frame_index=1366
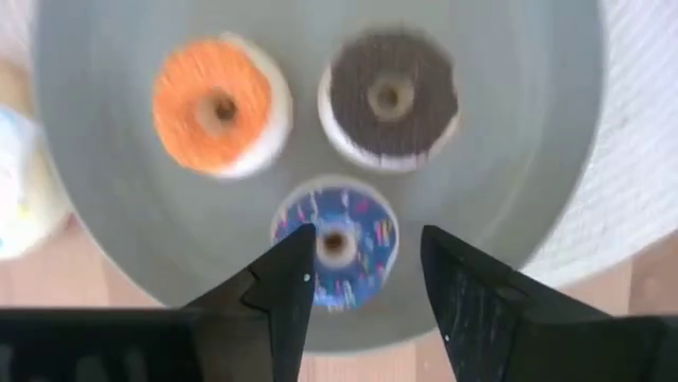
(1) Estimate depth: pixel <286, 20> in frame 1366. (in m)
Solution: 0.131 meters
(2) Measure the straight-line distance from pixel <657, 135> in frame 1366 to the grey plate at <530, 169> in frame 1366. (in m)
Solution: 0.056 meters
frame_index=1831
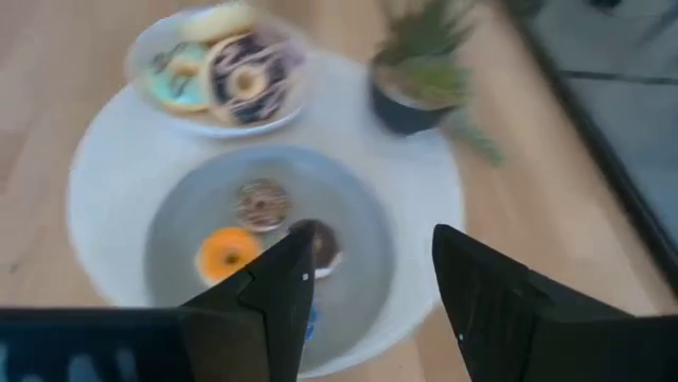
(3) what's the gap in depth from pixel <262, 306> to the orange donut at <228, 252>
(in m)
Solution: 0.188 meters
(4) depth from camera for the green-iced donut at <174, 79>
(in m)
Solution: 0.328 meters
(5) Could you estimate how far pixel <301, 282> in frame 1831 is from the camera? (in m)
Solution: 0.094 meters
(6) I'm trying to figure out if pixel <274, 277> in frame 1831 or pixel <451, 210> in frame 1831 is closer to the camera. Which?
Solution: Pixel <274, 277> in frame 1831
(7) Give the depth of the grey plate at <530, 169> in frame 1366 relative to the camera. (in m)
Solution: 0.134 meters
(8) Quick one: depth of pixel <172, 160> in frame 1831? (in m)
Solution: 0.311 meters
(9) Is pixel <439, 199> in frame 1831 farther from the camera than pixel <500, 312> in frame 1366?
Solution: Yes
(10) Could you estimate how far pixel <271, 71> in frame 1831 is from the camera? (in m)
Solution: 0.330 meters
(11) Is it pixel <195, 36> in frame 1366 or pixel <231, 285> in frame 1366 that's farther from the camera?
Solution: Pixel <195, 36> in frame 1366
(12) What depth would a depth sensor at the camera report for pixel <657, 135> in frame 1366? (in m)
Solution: 0.138 meters
